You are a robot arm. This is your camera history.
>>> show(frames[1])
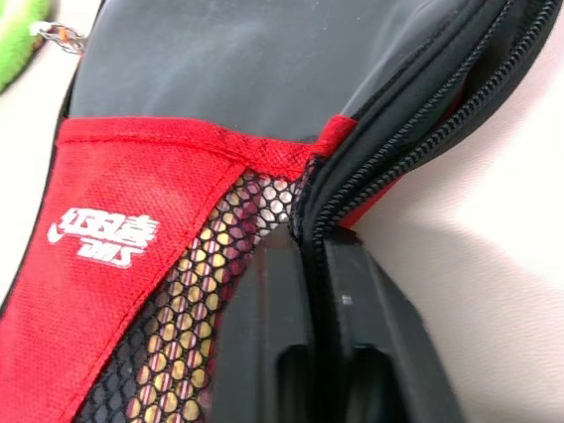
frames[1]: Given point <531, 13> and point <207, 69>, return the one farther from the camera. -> Point <207, 69>
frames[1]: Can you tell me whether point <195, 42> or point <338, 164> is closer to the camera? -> Point <338, 164>
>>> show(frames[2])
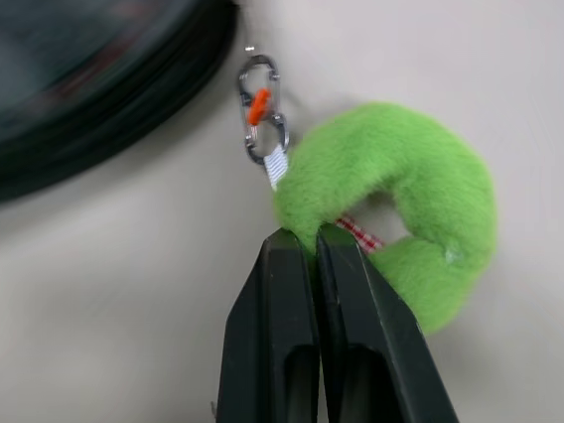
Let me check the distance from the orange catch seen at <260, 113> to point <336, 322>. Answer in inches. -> 2.7 inches
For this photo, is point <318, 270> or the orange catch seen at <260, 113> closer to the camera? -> Point <318, 270>
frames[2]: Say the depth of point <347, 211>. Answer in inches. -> 4.2 inches
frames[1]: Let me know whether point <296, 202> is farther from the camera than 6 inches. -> No
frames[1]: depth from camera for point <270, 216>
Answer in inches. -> 4.0 inches
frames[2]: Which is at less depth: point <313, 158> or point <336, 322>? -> Point <336, 322>
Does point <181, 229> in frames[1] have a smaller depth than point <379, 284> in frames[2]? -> No
